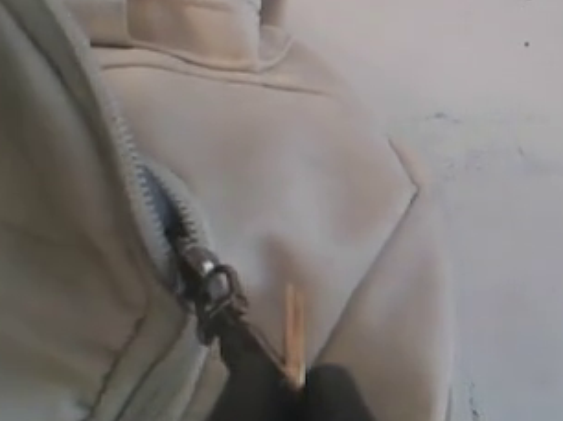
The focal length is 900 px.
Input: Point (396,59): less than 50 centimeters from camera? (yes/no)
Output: Yes
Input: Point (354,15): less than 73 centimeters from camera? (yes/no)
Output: Yes
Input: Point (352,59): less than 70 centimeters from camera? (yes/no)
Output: Yes
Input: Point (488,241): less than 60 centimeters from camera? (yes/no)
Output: Yes
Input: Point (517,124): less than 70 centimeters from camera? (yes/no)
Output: Yes
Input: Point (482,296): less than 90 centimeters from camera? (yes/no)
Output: Yes
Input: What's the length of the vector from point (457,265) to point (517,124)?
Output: 6.8 centimeters
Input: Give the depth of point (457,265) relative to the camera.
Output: 35.7 centimeters
